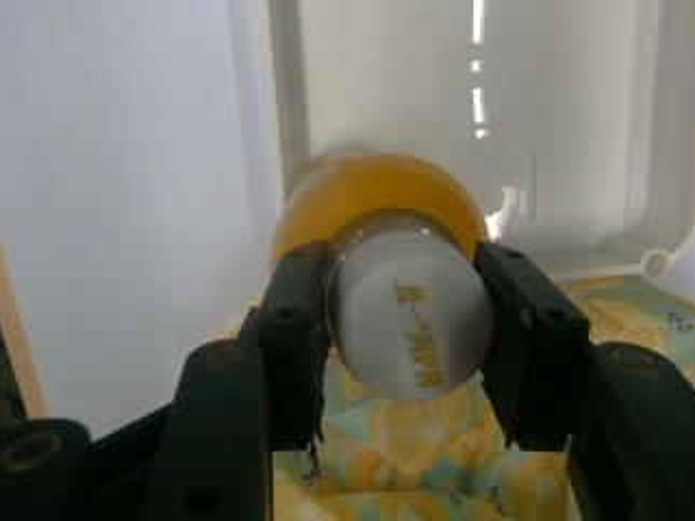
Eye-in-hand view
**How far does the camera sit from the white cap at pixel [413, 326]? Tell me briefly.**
The camera is separated from the white cap at pixel [413, 326] by 87 mm.

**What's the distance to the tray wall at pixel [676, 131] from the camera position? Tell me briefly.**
Along the camera's viewing axis, the tray wall at pixel [676, 131] is 235 mm out.

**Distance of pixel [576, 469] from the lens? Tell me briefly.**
The camera is separated from pixel [576, 469] by 73 mm.

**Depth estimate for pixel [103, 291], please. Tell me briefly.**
Looking through the camera, pixel [103, 291] is about 251 mm away.

